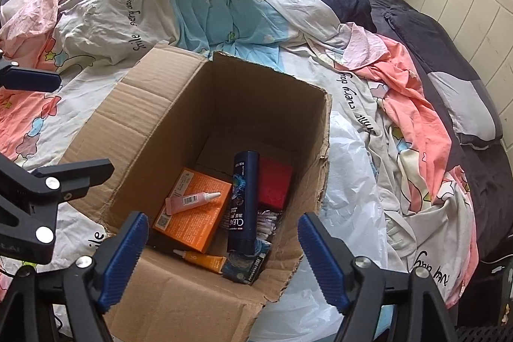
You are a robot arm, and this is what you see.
Estimate the distance from the camera to the cardboard box @ (181, 110). In mm, please. Number only. -> 262
Estimate the distance from the camera to the dark blue bottle @ (243, 201). In mm, please. Number only. -> 280
Determine the length of the dark blue bottle @ (243, 201). In mm, please. Number only. -> 132
Would a ruler show the dark blue bottle @ (243, 201) as wider than 80 millimetres? Write 1 for yes and 0 for no. -> 0
